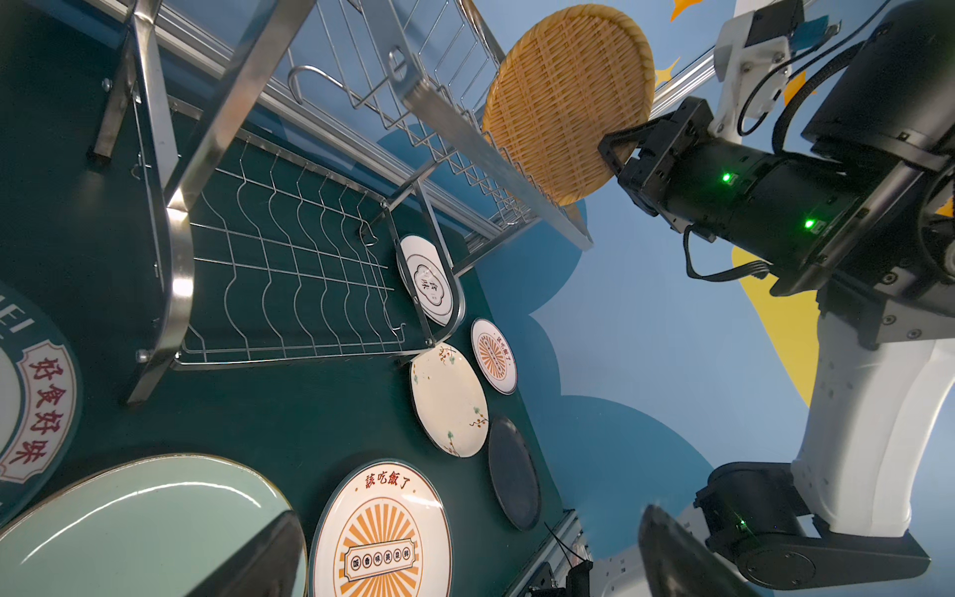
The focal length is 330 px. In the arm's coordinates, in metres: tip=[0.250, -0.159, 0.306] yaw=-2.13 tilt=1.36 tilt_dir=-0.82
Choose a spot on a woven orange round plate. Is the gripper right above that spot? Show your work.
Woven orange round plate: pixel (563, 98)
Spot straight below the gripper: below the image
Offset right in the image ≈ 0.056 m
Offset up in the image ≈ 0.358 m
Image right, in the arm's axes = (cos(yaw), sin(yaw)) = (cos(-2.13), sin(-2.13)) = (-0.531, -0.848)
Image up, in the arm's axes = (-sin(yaw), cos(yaw)) = (0.848, -0.531)
Move = offset right * image right + offset up * image up = 0.056 * (-0.531, -0.848) + 0.358 * (0.848, -0.531) = (0.274, -0.238) m
Goal = tip + move = (0.250, -0.159) + (0.274, -0.238) = (0.524, -0.397) m
Distance to move = sqrt(0.274^2 + (-0.238)^2) = 0.363 m
Lined up (within 0.02 m)? 0.363 >= 0.02, so no
